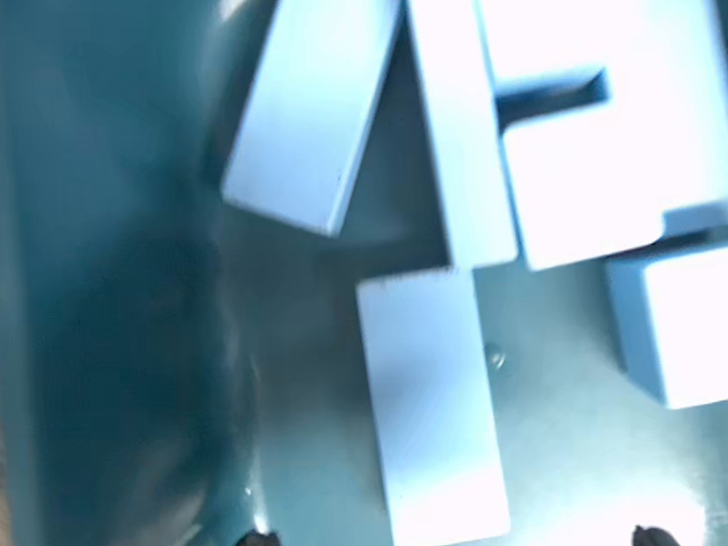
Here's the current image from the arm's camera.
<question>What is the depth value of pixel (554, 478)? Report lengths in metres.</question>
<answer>The camera is 0.156 m from pixel (554, 478).</answer>
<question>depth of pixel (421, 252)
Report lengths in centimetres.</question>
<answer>Maybe 15.7 cm.</answer>
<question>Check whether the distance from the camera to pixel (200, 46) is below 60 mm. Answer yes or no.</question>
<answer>No.</answer>
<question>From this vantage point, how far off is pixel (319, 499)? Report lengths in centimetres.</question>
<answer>The camera is 16.3 cm from pixel (319, 499).</answer>
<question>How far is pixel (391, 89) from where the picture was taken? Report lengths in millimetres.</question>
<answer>Its depth is about 156 mm.</answer>
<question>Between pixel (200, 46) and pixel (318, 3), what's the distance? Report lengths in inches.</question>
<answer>It comes to 1.3 in.</answer>
